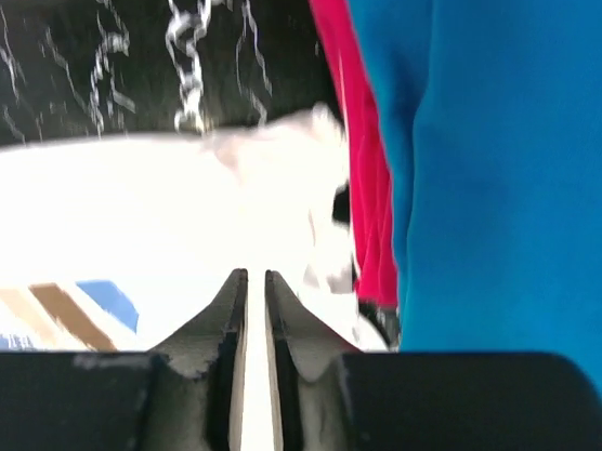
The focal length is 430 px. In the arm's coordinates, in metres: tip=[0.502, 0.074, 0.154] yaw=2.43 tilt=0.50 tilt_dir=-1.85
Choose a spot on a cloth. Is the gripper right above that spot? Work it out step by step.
Cloth: at (369, 178)
Spot straight below the gripper: (300, 174)
Offset right in the image ~ 0.039 m
Offset up in the image ~ 0.015 m
Image right, in the arm's axes = (cos(yaw), sin(yaw)) = (cos(2.43), sin(2.43)) = (-0.757, 0.653)
Image up, in the arm's axes = (-sin(yaw), cos(yaw)) = (-0.653, -0.757)
Move = offset right * image right + offset up * image up = 0.039 * (-0.757, 0.653) + 0.015 * (-0.653, -0.757) = (-0.039, 0.014) m
New position = tip + move = (0.502, 0.074) + (-0.039, 0.014) = (0.463, 0.088) m
Distance to move = sqrt((-0.039)**2 + 0.014**2) = 0.041 m
Lined up (within 0.02 m)? 0.041 >= 0.02, so no
